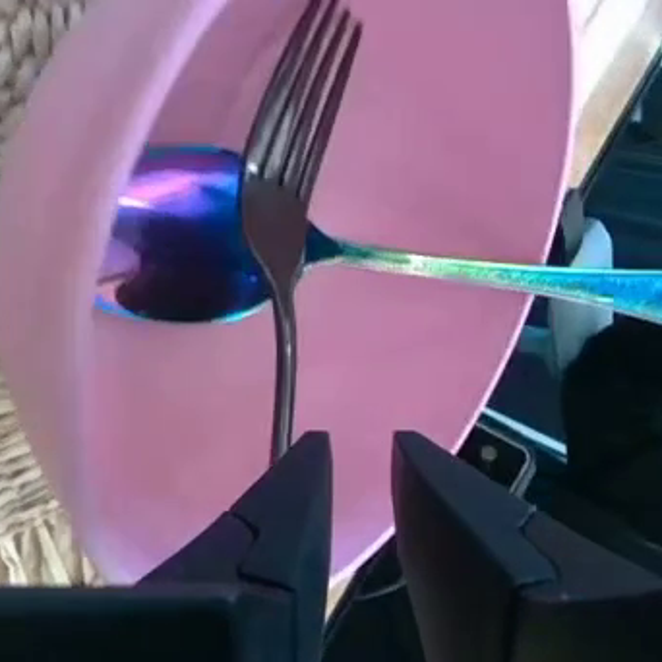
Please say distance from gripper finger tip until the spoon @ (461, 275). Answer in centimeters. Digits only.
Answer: 8.3
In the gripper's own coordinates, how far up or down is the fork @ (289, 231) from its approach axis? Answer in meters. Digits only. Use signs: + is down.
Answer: -0.031
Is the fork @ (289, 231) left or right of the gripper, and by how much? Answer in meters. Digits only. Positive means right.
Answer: -0.015
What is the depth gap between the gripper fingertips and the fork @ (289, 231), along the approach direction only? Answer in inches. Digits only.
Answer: 2.3
